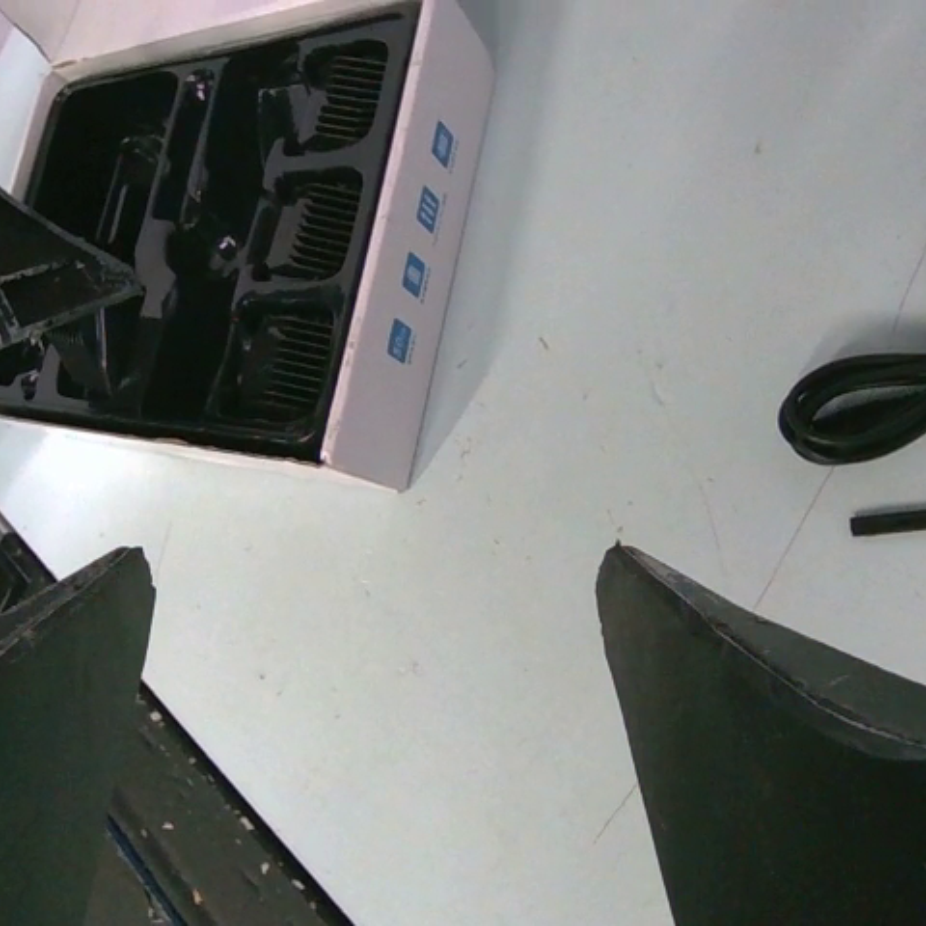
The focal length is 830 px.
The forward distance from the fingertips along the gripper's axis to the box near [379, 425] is 6.0 in.
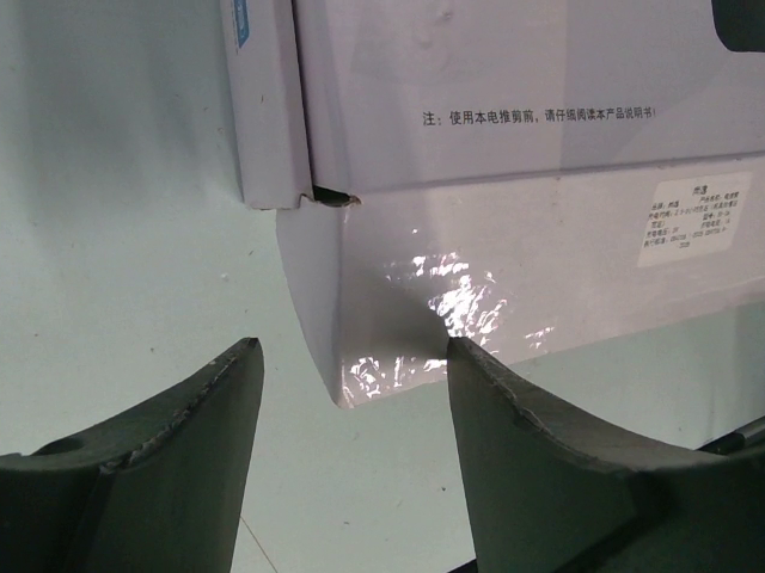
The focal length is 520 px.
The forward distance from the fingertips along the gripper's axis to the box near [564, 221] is 0.9 in.
